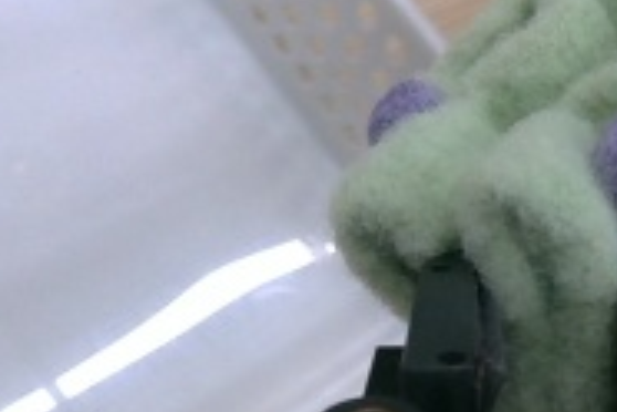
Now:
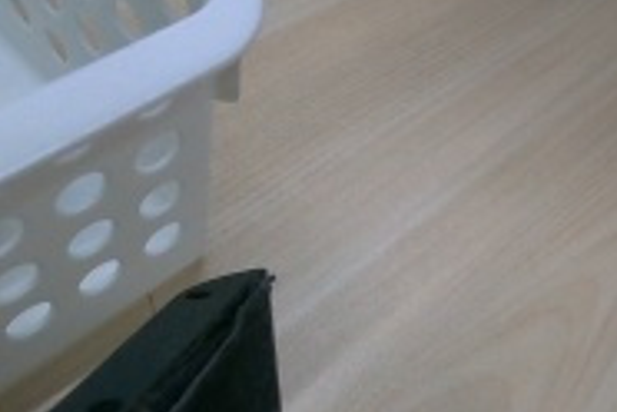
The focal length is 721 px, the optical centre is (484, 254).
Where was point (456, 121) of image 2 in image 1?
out of view
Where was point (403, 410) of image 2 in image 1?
out of view
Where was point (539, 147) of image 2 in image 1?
out of view
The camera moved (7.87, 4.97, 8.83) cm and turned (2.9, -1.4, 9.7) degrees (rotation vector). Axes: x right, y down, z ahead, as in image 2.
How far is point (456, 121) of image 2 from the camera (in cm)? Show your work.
In image 1: out of view, so can't triangulate
Estimated depth ≈ 23.1 cm
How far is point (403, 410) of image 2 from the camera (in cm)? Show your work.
In image 1: out of view, so can't triangulate
Estimated depth ≈ 17.1 cm
